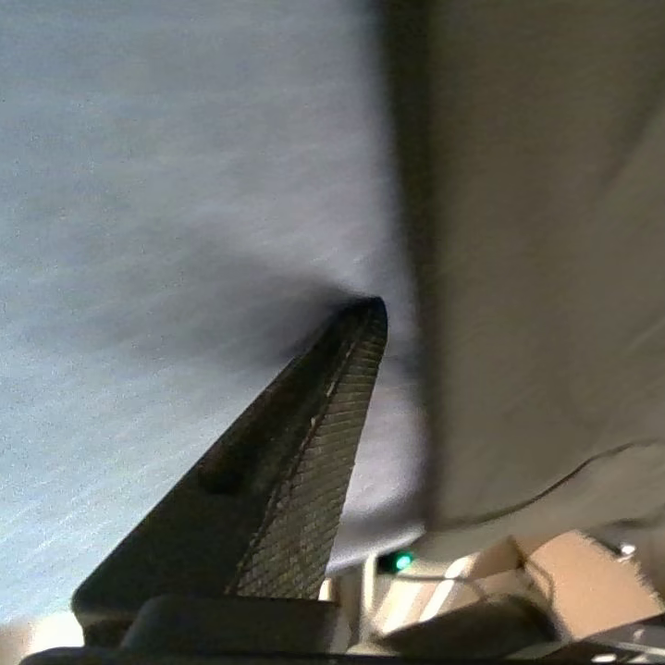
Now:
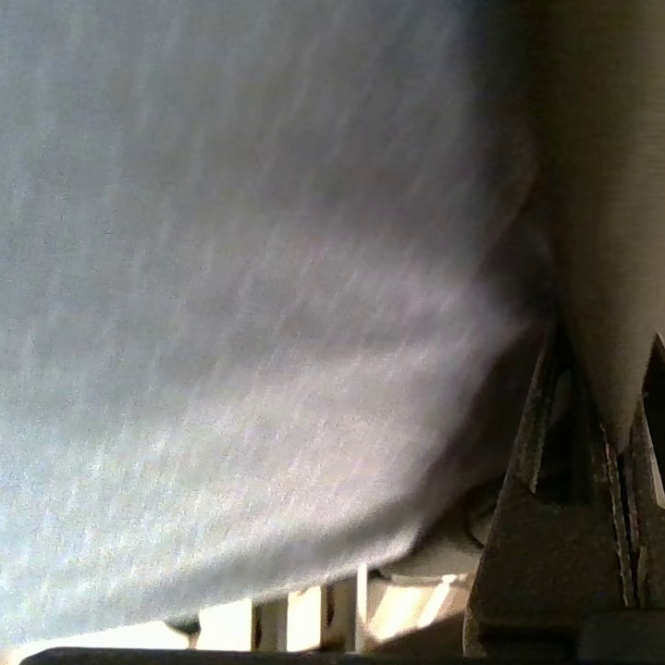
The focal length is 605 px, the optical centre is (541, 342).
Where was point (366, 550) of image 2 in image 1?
[396, 540]
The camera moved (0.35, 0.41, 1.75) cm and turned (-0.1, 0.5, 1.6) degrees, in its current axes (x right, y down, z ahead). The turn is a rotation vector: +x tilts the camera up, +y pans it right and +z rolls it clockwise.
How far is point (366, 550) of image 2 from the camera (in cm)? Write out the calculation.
Match in image 1: (396, 540)
Lens distortion: small
Corrected for the turn = (396, 540) rotated by (0.1, -0.5, -1.6) degrees = (396, 543)
Parallax in x = 396 - 366 = 30 px
Pixels from centre = 396 - 541 = -145 px
Depth = (focal length * move right - pixels from centre * move ahead) / parallax = (605 * 0.35 - (-145) * 1.75) / 30 = (211.75 - (-253.75)) / 30 = 465.5 / 30 = 15.5 cm
